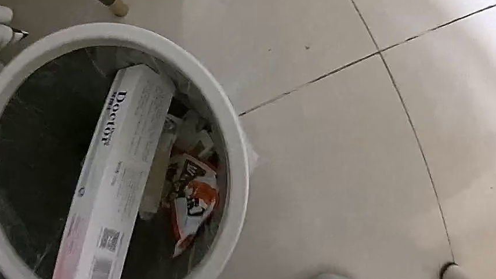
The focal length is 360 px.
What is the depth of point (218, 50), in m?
0.488
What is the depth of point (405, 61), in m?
0.468
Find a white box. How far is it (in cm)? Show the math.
Location: (115, 170)
Edges: (80, 174), (142, 192)
Size in pixels = √((142 − 80)² + (192 − 174)²) = 65 px
Physical size ≈ 5.5 cm
Distance = focal length × physical size / size in pixels = 360 × 5.5 / 65 = 30.5 cm
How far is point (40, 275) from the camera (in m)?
0.293
